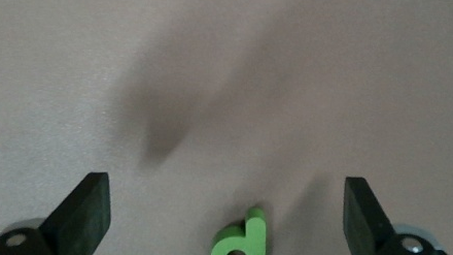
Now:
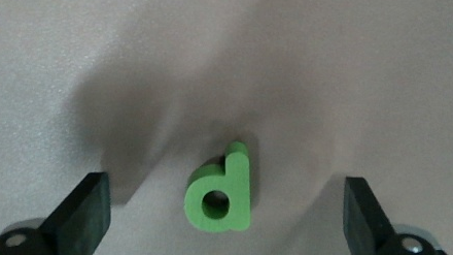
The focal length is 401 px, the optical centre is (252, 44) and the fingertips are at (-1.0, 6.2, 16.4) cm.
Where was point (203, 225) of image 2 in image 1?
out of view
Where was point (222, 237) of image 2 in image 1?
out of view
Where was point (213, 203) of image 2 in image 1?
out of view
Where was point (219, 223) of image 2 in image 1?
out of view
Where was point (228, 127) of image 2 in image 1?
[248, 194]
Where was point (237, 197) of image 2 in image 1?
out of view
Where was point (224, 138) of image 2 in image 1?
[246, 204]
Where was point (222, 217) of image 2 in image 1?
out of view
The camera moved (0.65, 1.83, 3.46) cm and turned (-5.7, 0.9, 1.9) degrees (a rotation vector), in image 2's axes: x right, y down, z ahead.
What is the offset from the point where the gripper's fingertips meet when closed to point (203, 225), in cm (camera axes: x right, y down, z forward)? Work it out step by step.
Same point in image 1: out of view, so can't triangulate
Depth: about 14.7 cm
Right of the camera = (x - centre x) * depth / focal length = (203 - 252) * 14.7 / 401 = -1.8 cm
Down from the camera = (y - centre y) * depth / focal length = (225 - 44) * 14.7 / 401 = 6.6 cm
Offset = (right, down, depth) - fingertips = (-1.8, 6.6, 14.7) - (-1.0, 6.2, 16.4) = (-0.8, 0.4, -1.7) cm
Is that point where the fingertips would close? yes
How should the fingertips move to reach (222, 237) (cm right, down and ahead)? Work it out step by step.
Same point in image 1: out of view, so can't triangulate
Depth: about 15.7 cm
Right of the camera = (x - centre x) * depth / focal length = (222 - 252) * 15.7 / 401 = -1.2 cm
Down from the camera = (y - centre y) * depth / focal length = (237 - 44) * 15.7 / 401 = 7.6 cm
Offset = (right, down, depth) - fingertips = (-1.2, 7.6, 15.7) - (-1.0, 6.2, 16.4) = (-0.2, 1.4, -0.7) cm
Is that point where the fingertips would close? maybe
